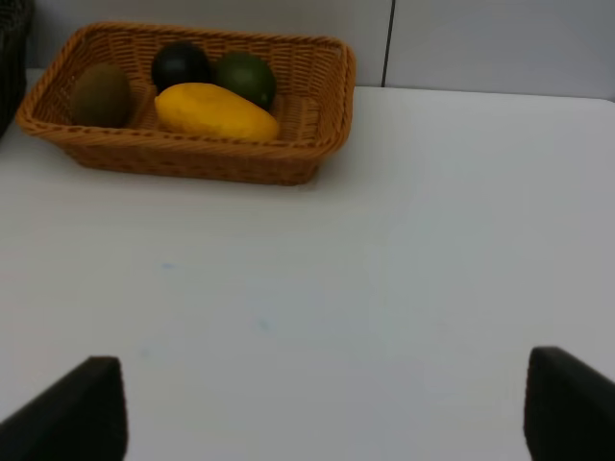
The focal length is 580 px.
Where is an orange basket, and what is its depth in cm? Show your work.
Position in the image: (192, 159)
Opposite edges: (31, 91), (352, 114)
Span in pixels = sqrt((352 - 31)^2 + (114 - 91)^2) = 322 px
Actual span: about 29.7 cm
Distance from the camera = focal length * actual span / span in pixels = 580 * 29.7 / 322 = 53.5 cm
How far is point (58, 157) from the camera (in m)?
0.58
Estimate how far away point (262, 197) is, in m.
0.55
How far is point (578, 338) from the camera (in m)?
0.46
